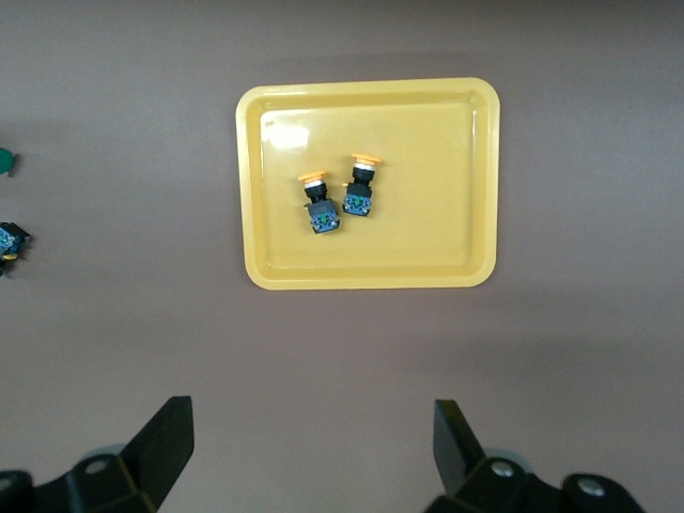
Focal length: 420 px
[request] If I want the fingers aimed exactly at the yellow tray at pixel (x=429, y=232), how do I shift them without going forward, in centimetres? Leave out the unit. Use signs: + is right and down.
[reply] (13.1, -4.8)
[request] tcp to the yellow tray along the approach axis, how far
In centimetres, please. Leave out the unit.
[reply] 41.3
